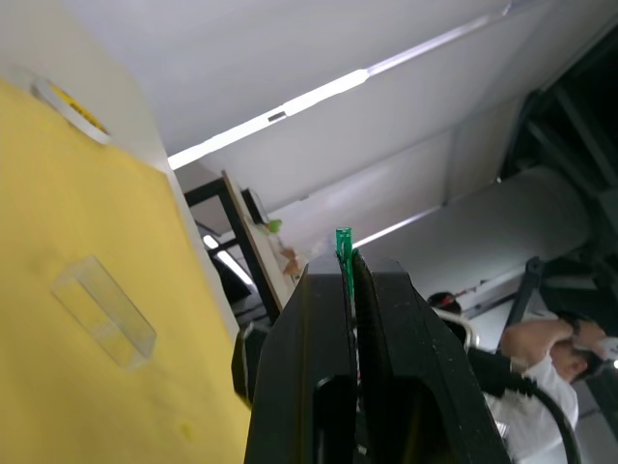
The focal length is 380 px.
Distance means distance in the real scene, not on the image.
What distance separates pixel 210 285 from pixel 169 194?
167mm

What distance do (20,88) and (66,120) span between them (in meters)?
0.06

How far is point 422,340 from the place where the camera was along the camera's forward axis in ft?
0.20

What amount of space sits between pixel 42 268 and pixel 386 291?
10.73 inches

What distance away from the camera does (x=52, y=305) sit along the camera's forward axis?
0.25 m

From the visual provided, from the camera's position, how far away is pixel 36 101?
363mm

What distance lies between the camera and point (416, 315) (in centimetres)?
6.6

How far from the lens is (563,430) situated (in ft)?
0.57

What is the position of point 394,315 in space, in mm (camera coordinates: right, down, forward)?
(15, 14, 66)

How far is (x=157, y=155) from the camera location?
28.27 inches

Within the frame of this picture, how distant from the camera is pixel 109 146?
1.599 feet

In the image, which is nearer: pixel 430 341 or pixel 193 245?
pixel 430 341

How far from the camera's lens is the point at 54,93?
1.274ft

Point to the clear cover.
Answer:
[103, 310]

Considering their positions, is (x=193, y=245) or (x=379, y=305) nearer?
(x=379, y=305)

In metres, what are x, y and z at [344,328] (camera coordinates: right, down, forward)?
(0.006, 0.016, 0.065)

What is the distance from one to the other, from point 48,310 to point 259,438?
0.824ft
